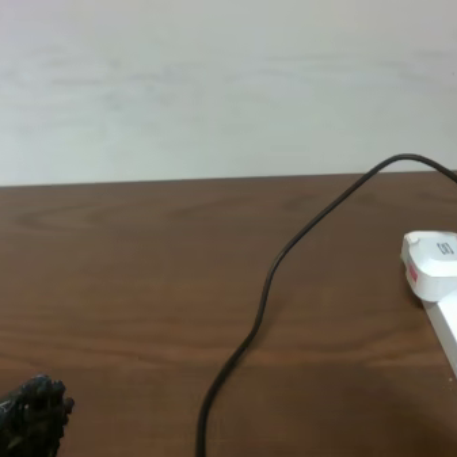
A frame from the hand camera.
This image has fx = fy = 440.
How far must you still advance to be level with the white adapter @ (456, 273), in m? Leave out the unit. Answer: 0.214
The white adapter on the left side of the tool? (yes/no) Answer: No.
